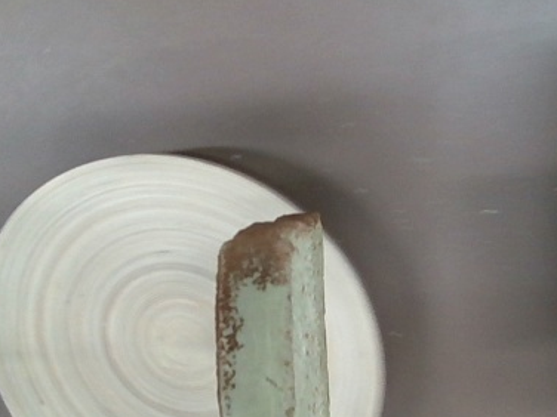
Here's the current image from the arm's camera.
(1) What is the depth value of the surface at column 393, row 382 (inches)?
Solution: 16.4
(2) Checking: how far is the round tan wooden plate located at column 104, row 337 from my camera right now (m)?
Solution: 0.453
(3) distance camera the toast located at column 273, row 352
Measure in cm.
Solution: 14.1
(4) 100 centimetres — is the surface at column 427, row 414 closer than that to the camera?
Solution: Yes.
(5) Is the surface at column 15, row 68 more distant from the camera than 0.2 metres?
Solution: Yes.
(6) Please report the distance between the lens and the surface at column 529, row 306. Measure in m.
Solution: 0.382
